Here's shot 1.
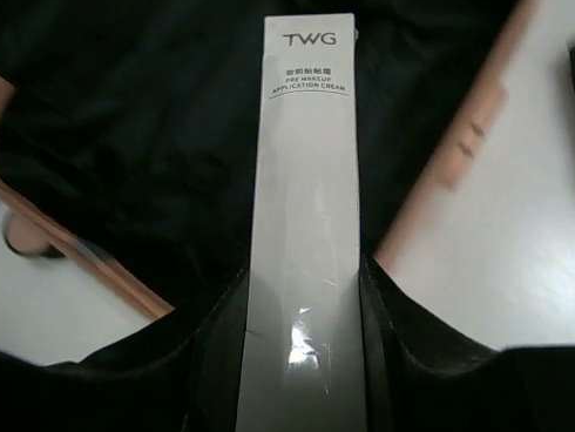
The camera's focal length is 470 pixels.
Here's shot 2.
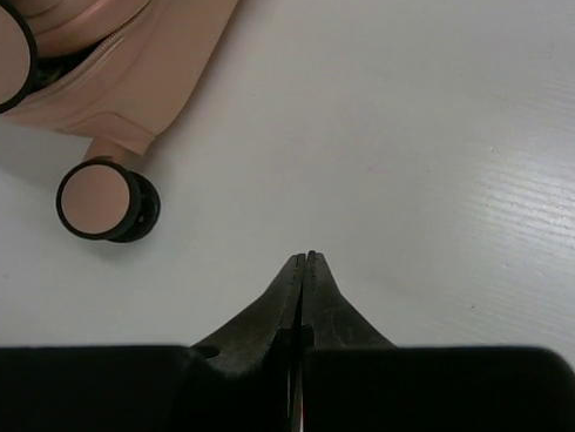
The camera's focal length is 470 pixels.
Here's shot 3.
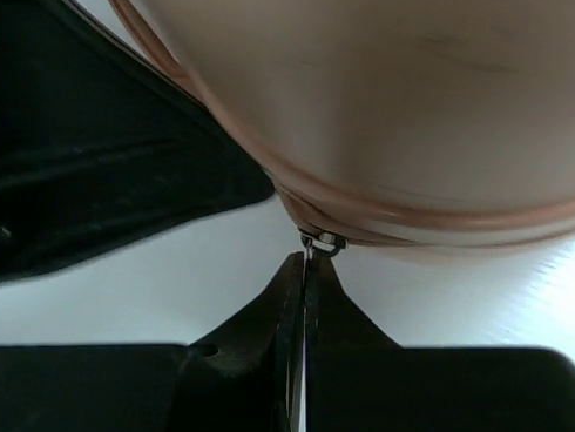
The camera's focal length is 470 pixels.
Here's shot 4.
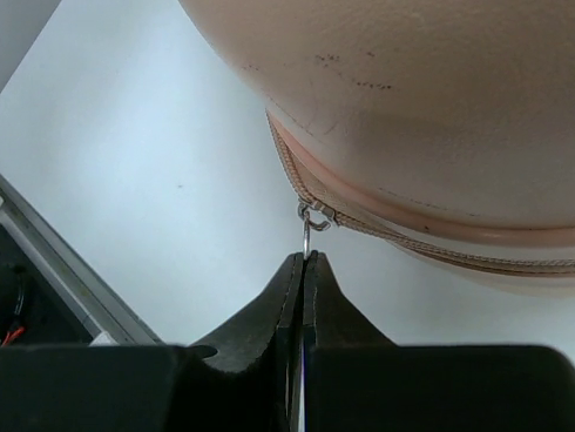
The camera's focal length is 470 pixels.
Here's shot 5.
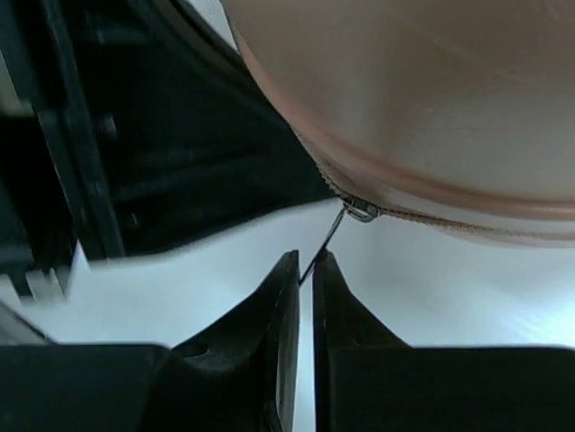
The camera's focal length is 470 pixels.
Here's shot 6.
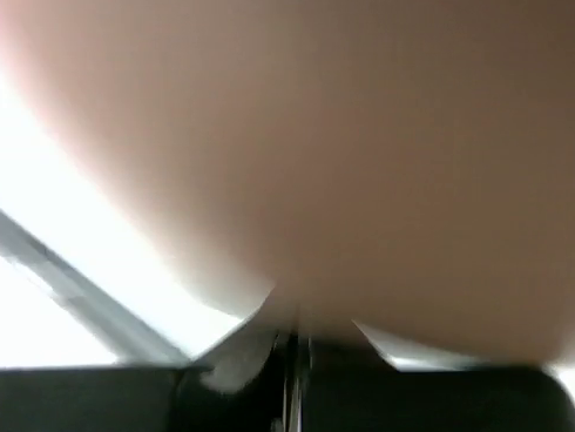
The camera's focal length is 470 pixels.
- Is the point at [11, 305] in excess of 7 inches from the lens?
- Yep
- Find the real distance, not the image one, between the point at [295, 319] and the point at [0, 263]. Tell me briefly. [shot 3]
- Just about 2.6 inches.
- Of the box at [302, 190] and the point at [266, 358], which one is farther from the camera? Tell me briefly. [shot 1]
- The box at [302, 190], by depth.
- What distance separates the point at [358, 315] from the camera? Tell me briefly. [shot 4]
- 3.7 inches from the camera.
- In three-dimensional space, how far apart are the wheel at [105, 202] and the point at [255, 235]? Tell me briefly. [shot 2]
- Best guess: 4.0 inches.
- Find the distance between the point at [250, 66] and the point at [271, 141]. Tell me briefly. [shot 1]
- Around 13.7 inches.
